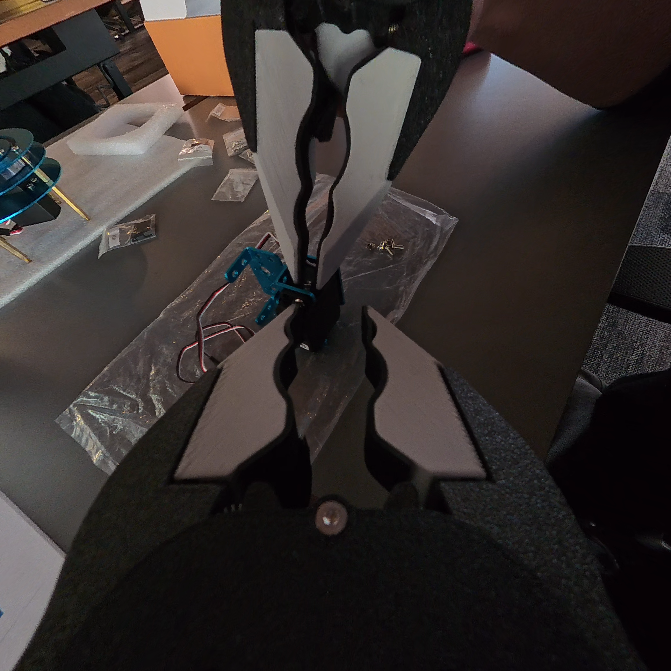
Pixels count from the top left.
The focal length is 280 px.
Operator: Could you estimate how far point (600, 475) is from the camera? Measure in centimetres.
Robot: The distance between the lens and point (600, 475) is 19.0 cm.
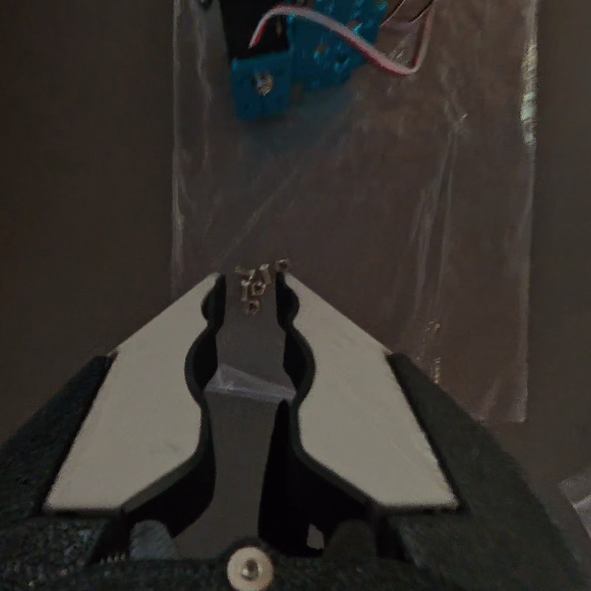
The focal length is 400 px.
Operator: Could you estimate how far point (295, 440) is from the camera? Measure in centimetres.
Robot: The distance between the lens and point (295, 440) is 7.3 cm.
